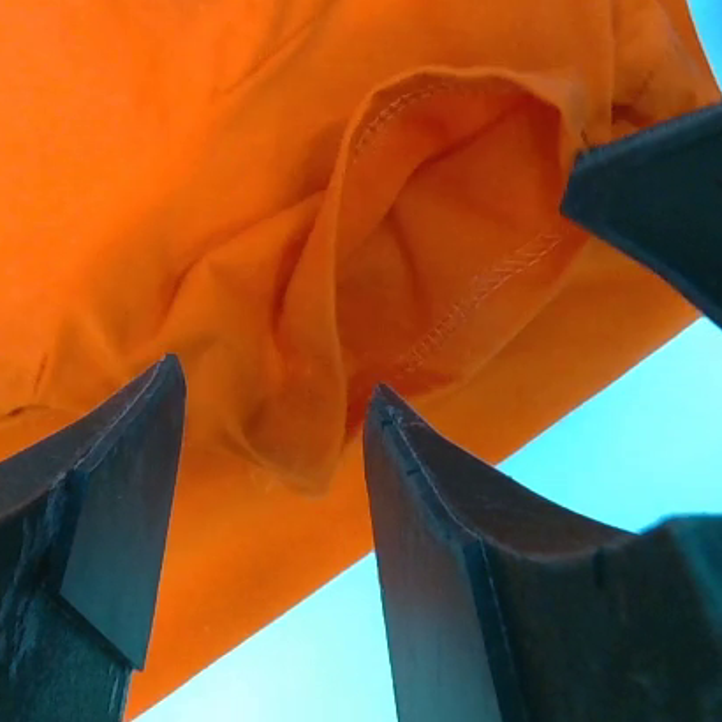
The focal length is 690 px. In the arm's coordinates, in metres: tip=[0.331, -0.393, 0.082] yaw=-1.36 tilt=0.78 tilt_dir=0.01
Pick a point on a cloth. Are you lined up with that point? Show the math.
Cloth: pixel (257, 127)
Spot straight below the gripper: (232, 364)
Offset right in the image ≈ 0.008 m
Offset up in the image ≈ 0.063 m
Image right, in the arm's axes = (cos(yaw), sin(yaw)) = (cos(-1.36), sin(-1.36)) = (0.209, -0.978)
Image up, in the arm's axes = (-sin(yaw), cos(yaw)) = (0.978, 0.209)
Move = offset right * image right + offset up * image up = 0.008 * (0.209, -0.978) + 0.063 * (0.978, 0.209) = (0.063, 0.005) m
Target = tip + move = (0.331, -0.393) + (0.063, 0.005) = (0.394, -0.388) m
Distance to move = sqrt(0.063^2 + 0.005^2) = 0.063 m
Lined up (within 0.02 m)? 0.063 >= 0.02, so no
